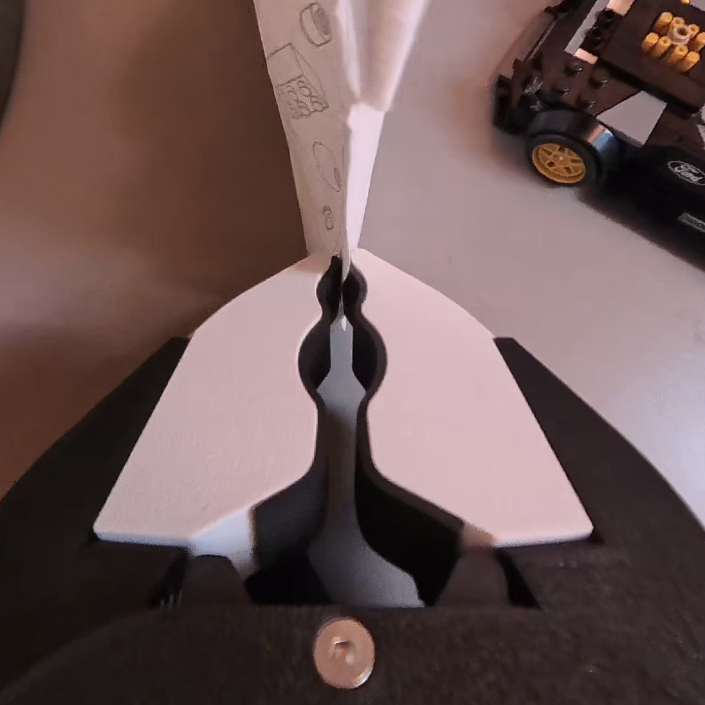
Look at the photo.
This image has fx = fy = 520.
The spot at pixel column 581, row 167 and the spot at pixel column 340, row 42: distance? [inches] Around 4.3 inches.
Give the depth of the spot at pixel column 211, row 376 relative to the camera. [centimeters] That's 8.8 centimeters.
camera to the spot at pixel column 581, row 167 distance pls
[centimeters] Maybe 15.7 centimeters.
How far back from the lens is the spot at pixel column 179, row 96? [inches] The camera is 6.9 inches from the spot at pixel column 179, row 96.
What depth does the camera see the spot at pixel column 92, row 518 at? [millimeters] Maybe 68 millimeters.
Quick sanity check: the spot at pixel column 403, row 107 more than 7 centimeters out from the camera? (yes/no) Yes.
